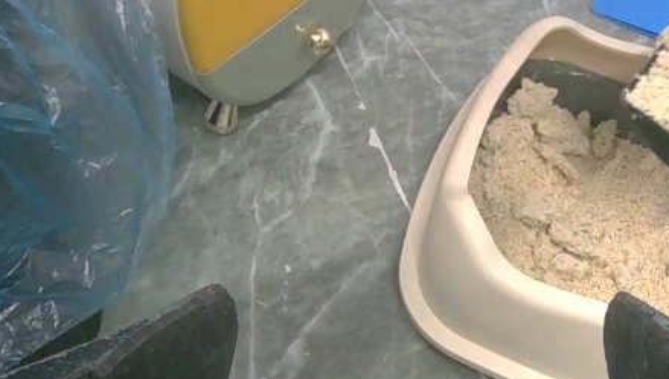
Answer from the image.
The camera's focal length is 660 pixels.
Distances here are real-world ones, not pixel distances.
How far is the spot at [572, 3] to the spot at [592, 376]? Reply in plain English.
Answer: About 445 millimetres, straight-line.
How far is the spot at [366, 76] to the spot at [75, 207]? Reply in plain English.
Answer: About 371 millimetres, straight-line.
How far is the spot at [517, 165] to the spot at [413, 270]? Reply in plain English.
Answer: About 134 millimetres, straight-line.
